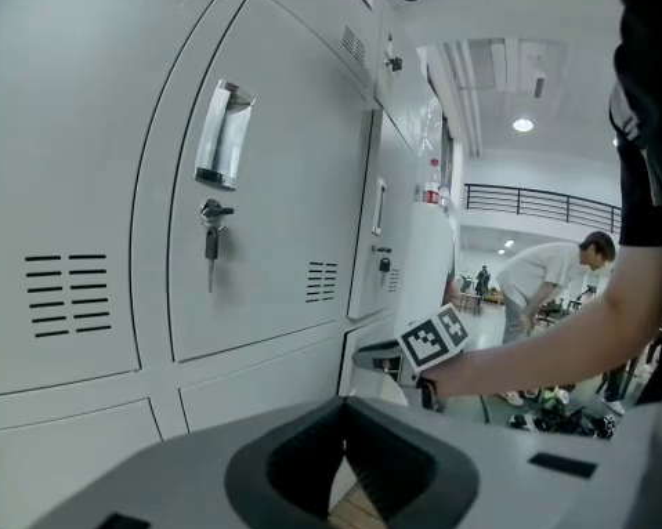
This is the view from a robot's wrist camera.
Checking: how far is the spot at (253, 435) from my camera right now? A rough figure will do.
Approx. 6cm.

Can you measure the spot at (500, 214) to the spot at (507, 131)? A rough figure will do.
Approx. 215cm.

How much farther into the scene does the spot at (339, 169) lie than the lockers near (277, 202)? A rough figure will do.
Approx. 8cm.

